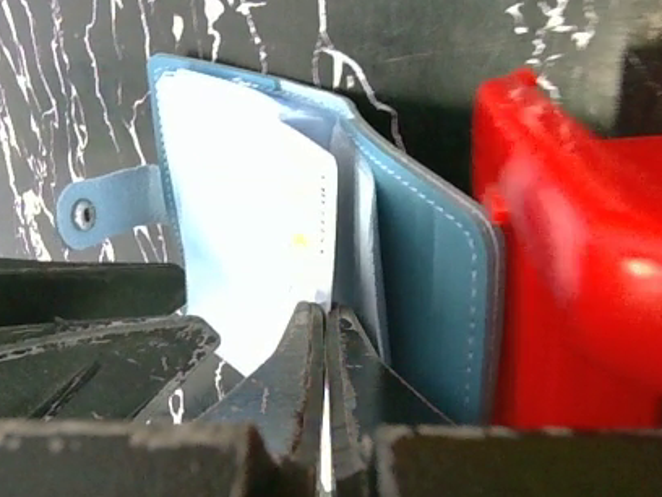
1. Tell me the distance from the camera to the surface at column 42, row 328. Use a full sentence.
Looking through the camera, the surface at column 42, row 328 is about 17.6 cm away.
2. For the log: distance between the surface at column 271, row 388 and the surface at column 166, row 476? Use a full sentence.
A straight line from the surface at column 271, row 388 to the surface at column 166, row 476 would be 6.3 cm long.
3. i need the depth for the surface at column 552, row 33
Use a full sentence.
The distance from the camera to the surface at column 552, row 33 comes out to 11.4 cm.
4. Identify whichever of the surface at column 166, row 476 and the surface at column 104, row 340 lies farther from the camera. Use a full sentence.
In this photo, of the surface at column 166, row 476 and the surface at column 104, row 340, the more distant one is the surface at column 104, row 340.
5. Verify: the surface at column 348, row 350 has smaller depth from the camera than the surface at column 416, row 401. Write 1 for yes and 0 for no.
0
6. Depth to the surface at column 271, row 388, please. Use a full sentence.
The estimated depth of the surface at column 271, row 388 from the camera is 9.5 cm.
